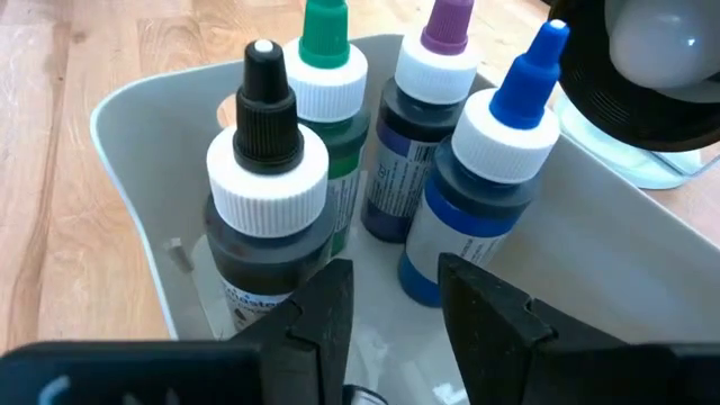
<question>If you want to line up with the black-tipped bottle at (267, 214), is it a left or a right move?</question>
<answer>left</answer>
